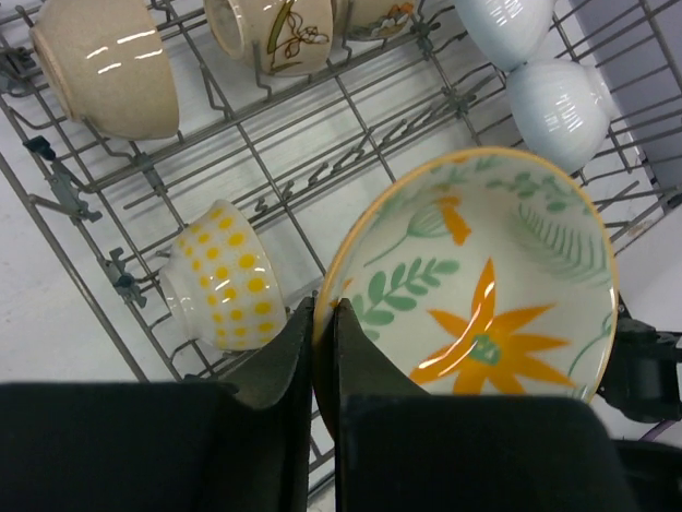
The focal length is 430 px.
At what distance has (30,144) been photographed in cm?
27.5

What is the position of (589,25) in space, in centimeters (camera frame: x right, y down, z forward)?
(33.7, -31.2, 56.5)

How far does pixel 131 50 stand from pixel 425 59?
0.972ft

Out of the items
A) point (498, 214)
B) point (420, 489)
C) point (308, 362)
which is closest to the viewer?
point (420, 489)

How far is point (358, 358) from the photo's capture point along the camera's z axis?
9.3 cm

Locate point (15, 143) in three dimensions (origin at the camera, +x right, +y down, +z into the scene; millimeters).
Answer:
(-281, -97, 369)

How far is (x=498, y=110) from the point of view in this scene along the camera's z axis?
476mm

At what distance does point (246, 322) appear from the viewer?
280mm

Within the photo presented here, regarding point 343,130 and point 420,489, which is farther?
point 343,130

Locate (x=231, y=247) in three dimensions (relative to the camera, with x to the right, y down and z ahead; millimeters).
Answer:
(-70, -6, 275)

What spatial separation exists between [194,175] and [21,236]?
15.6 cm

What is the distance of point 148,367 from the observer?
1.293ft

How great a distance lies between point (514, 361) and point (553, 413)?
0.535 feet

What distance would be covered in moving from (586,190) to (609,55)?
0.20 meters

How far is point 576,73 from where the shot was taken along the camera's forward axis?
1.293 ft

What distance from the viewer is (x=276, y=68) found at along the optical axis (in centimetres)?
34.1

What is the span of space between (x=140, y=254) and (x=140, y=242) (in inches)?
1.28

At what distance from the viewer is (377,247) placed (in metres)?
0.16

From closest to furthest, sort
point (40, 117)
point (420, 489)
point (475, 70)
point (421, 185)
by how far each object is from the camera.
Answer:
point (420, 489)
point (421, 185)
point (40, 117)
point (475, 70)

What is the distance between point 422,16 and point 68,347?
465 mm

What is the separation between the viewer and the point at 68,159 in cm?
36.5

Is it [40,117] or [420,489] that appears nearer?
[420,489]

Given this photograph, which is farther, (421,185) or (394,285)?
(394,285)
